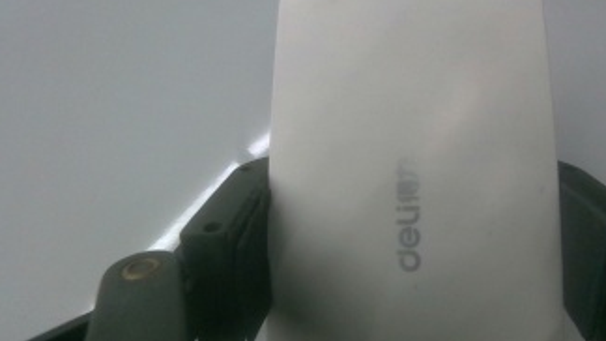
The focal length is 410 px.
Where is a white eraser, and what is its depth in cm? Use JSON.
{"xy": [416, 229], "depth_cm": 8.6}
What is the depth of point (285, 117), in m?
0.091
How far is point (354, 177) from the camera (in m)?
0.088
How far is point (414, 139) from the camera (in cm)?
8.9
